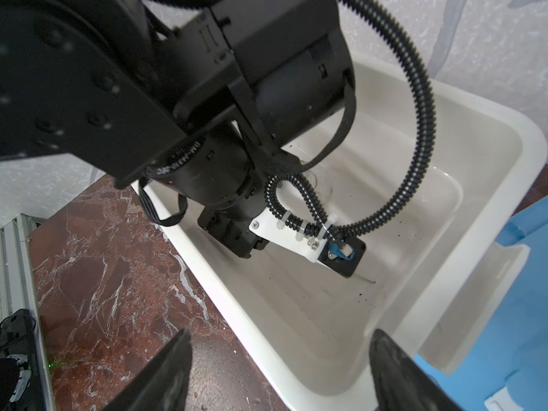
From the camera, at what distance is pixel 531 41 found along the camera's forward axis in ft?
0.923

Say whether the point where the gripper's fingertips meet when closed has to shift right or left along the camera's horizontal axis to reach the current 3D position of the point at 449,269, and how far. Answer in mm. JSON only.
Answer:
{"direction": "right", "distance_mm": 102}

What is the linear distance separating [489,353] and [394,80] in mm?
277

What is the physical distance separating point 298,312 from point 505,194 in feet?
0.777

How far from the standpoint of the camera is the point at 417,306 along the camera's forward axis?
128mm

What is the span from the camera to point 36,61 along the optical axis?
0.064 meters

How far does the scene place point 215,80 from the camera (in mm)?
99

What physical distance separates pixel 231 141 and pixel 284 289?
23.1 cm

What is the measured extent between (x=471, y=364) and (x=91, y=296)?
525 mm

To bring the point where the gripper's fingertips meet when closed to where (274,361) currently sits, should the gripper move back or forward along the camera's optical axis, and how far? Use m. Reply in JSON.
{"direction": "forward", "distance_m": 0.040}

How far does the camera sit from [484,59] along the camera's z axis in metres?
0.328

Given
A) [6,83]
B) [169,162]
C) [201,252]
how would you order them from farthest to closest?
[201,252] > [169,162] > [6,83]

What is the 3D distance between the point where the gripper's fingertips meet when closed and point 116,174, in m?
0.093

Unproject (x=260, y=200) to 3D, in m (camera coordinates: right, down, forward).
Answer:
(-0.011, -0.004, 0.195)

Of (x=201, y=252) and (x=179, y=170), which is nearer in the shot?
(x=179, y=170)

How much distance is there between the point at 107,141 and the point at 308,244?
154 mm

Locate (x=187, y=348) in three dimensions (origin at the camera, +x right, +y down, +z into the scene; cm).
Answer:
(-3.3, 5.2, 8.9)

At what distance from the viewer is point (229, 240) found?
217 millimetres

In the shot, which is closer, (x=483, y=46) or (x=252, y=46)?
(x=252, y=46)

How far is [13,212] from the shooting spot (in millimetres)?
499

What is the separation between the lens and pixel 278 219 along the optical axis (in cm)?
19.8

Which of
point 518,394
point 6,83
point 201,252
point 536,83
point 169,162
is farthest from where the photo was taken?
point 536,83

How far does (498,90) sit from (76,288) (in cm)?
72.7

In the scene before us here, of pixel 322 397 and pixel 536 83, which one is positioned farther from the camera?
pixel 536 83

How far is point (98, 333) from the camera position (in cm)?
35.3

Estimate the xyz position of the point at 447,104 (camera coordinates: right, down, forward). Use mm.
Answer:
(139, -76, 184)

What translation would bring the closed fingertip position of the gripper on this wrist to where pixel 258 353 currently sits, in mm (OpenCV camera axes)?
(-9, 31, 43)
